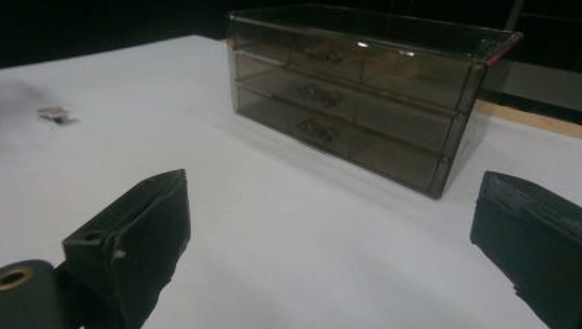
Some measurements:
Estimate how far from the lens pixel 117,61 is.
510 millimetres.

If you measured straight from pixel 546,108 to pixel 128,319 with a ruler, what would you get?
1679 millimetres.

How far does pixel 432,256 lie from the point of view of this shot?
192 millimetres.

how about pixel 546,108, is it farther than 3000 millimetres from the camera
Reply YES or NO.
NO.

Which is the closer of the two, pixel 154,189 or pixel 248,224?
Pixel 154,189.

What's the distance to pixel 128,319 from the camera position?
62 millimetres.

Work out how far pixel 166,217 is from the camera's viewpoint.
76 millimetres.

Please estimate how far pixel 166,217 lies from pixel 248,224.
140 millimetres.

